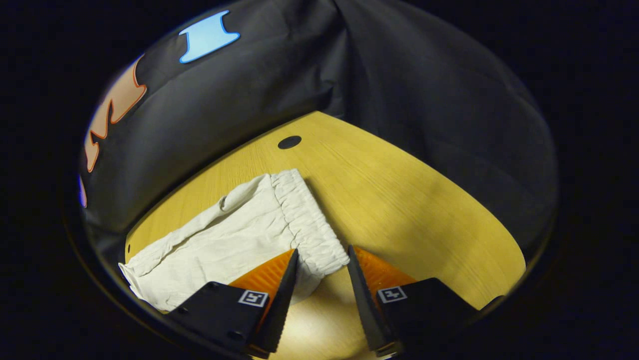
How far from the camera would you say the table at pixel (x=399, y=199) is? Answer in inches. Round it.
7 in

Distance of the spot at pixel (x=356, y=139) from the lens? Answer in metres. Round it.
0.28 m

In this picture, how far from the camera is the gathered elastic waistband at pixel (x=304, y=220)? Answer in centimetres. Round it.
15 cm

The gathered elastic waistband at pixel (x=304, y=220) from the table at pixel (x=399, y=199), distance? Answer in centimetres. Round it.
11 cm

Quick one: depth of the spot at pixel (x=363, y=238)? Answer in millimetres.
145 mm

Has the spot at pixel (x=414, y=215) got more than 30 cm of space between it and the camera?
Nope

